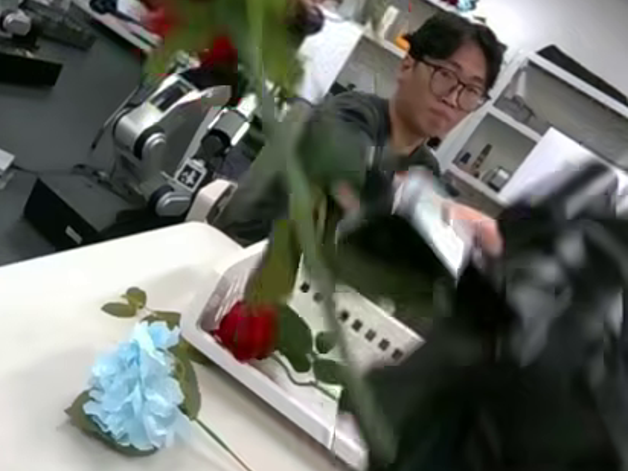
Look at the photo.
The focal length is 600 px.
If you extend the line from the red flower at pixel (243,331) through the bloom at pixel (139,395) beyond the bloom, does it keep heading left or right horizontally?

left

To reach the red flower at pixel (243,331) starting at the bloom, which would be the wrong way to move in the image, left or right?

left

